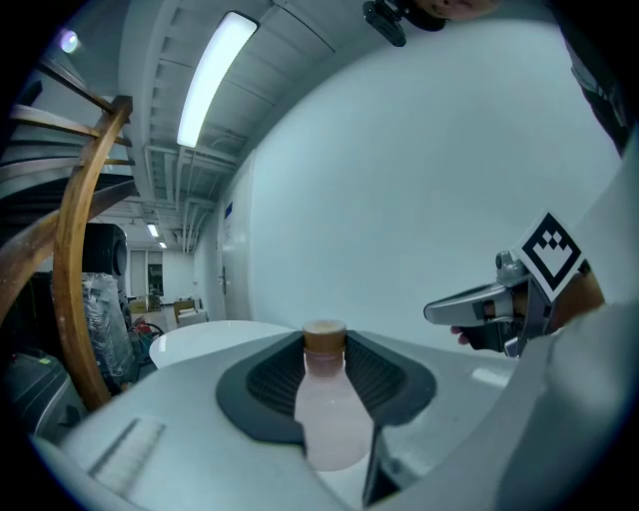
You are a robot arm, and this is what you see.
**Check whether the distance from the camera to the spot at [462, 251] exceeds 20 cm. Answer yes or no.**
yes

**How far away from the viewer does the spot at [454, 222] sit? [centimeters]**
29.8

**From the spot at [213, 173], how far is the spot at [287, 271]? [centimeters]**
188.0

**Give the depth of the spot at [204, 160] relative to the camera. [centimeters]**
120.9

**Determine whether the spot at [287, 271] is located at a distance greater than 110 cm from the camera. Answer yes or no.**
no

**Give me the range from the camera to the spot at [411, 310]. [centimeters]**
36.3

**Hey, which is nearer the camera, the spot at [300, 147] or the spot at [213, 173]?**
spot at [300, 147]

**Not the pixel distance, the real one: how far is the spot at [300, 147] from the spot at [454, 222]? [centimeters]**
76.6

